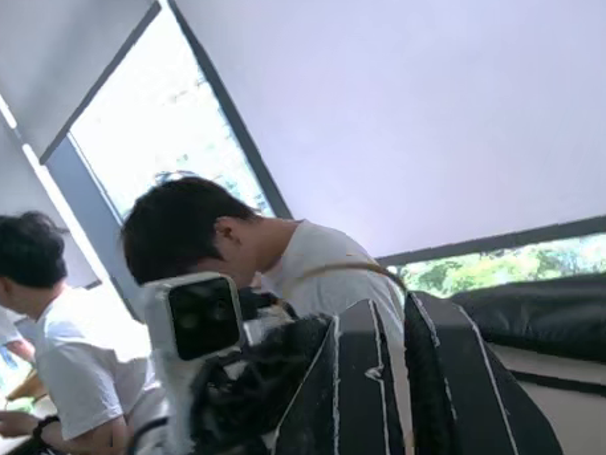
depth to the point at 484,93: 30.1in.
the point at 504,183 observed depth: 32.0in.
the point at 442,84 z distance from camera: 31.9in.
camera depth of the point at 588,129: 26.8in.
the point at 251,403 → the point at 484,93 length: 25.9in.
